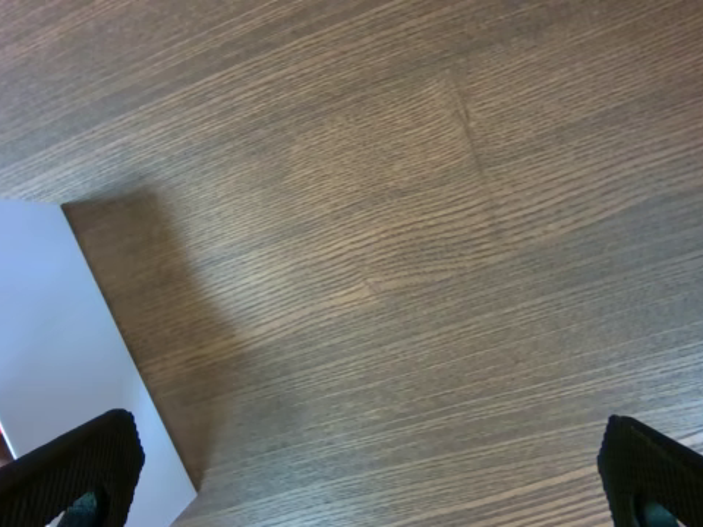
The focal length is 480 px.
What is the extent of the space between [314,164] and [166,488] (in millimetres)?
195

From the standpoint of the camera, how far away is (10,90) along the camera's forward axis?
28.6cm

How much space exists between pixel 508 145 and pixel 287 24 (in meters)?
0.136

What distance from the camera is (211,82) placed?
26.7 cm

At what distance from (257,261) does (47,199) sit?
0.436 ft

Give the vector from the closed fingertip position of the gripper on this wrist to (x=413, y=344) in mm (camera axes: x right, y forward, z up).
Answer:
(30, 161, -9)

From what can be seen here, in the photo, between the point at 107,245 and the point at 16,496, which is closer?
the point at 16,496

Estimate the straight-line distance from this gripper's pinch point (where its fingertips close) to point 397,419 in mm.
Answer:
173

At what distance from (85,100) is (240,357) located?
0.175 m

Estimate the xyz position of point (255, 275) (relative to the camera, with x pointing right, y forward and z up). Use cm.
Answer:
(-5.3, 26.8, -0.7)

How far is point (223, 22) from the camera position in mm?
264

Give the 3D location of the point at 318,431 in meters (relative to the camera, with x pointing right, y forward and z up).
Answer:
(-0.018, 0.266, -0.094)

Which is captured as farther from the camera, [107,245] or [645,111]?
[107,245]

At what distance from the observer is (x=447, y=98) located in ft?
0.812

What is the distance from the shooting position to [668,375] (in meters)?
0.236

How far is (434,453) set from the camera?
25.7cm

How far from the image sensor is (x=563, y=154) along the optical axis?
0.240m

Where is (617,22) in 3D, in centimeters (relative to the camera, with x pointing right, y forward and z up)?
(13.5, 23.3, 12.2)

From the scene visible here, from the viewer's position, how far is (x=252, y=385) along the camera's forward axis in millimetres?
271

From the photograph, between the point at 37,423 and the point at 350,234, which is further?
the point at 350,234

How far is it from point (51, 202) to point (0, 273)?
77 millimetres

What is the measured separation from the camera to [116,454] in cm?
8.8

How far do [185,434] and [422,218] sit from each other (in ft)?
0.603

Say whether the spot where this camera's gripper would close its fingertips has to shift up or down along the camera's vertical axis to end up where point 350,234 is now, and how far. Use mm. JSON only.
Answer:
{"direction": "up", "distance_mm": 50}

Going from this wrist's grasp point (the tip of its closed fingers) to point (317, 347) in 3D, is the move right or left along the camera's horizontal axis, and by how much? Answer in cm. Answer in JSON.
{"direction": "left", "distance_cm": 2.2}

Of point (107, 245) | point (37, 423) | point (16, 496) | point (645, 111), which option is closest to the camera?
point (16, 496)

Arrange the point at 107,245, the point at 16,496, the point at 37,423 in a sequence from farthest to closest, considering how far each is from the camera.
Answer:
the point at 107,245 > the point at 37,423 > the point at 16,496
